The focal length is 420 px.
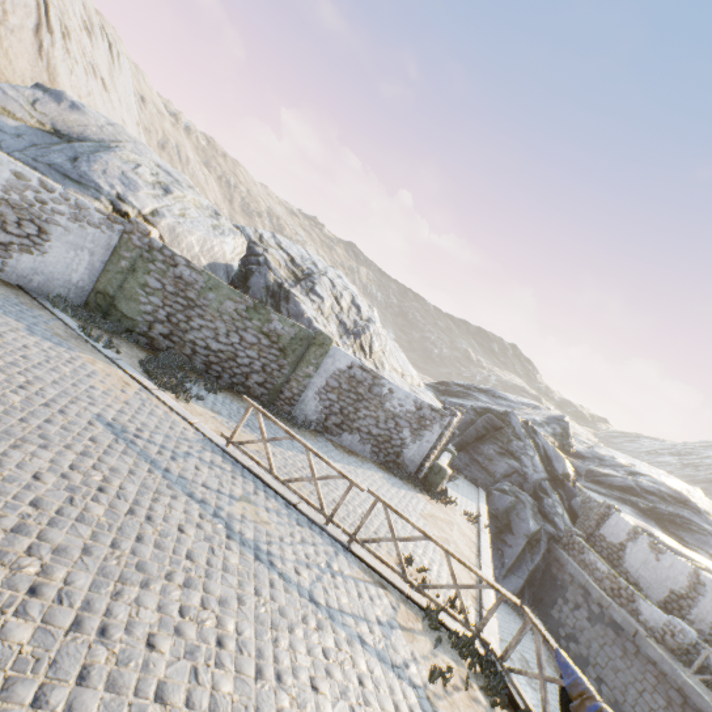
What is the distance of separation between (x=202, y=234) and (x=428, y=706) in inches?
594

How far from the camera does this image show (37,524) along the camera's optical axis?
4829 millimetres

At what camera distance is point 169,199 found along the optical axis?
15387 mm

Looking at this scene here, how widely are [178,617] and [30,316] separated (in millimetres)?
9005

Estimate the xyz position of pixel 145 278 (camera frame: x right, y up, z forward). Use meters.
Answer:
(-6.25, 2.27, 12.66)

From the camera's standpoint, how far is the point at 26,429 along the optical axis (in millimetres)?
6291

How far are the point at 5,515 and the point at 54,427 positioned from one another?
7.49 ft

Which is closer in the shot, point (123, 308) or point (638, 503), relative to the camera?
point (123, 308)

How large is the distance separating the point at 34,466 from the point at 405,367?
25733 mm

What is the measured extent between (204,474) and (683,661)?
17.0 meters

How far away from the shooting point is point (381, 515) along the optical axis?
11.1 m

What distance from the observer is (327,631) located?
5.83 metres

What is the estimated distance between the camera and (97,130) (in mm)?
16839

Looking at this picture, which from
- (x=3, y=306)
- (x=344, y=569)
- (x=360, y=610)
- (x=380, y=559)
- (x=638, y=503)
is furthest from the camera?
(x=638, y=503)

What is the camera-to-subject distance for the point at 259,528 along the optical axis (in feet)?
24.0

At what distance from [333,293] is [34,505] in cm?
1964

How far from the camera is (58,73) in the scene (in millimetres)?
32629

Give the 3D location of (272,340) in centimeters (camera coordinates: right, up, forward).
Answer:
(-274, 45, 1391)

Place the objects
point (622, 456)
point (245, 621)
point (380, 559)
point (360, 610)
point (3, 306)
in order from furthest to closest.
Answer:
point (622, 456), point (3, 306), point (380, 559), point (360, 610), point (245, 621)

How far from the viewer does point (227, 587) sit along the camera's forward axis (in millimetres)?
5559

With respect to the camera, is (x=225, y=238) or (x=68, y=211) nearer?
(x=68, y=211)

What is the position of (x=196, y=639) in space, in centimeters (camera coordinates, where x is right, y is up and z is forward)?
(-179, -320, 456)

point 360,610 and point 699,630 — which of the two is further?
point 699,630
